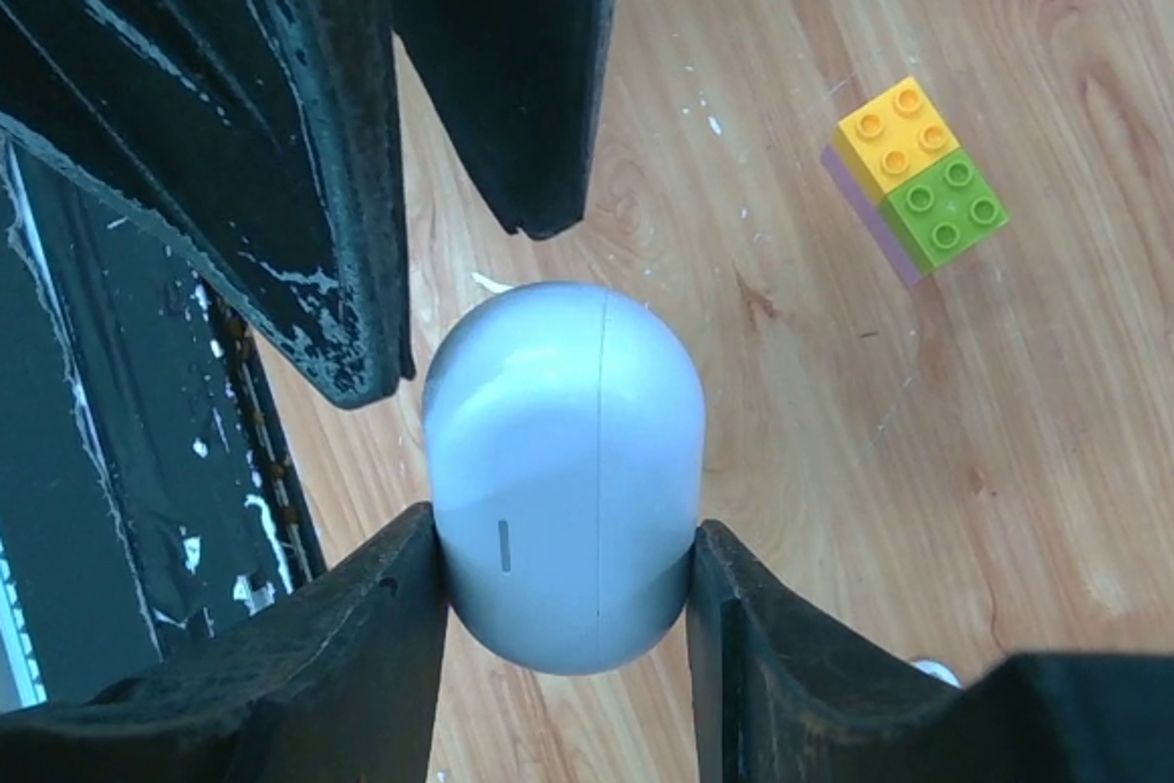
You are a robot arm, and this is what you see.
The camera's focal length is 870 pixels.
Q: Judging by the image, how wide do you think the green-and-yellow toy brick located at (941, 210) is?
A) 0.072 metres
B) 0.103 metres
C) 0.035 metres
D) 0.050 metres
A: C
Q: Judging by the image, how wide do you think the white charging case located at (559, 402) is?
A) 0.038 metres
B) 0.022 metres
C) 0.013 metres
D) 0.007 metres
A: A
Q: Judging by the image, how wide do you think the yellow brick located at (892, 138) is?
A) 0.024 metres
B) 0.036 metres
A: B
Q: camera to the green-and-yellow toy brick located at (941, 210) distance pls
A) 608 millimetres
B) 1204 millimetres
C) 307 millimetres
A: C
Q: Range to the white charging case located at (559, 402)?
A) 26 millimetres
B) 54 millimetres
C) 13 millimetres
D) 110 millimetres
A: D
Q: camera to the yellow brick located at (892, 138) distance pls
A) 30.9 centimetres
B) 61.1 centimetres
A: A
